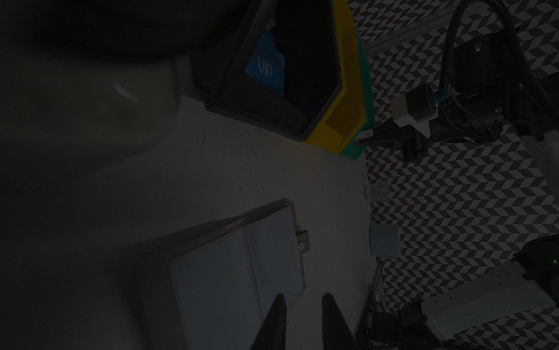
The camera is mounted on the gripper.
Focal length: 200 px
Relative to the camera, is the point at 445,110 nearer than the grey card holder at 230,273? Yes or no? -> no
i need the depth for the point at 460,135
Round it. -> approx. 31cm
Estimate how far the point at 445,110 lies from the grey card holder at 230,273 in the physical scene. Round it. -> approx. 35cm
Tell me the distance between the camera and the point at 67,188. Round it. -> approx. 8cm
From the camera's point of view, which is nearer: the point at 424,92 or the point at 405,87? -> the point at 424,92
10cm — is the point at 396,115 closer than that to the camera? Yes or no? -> no
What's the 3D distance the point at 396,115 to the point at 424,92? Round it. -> approx. 4cm
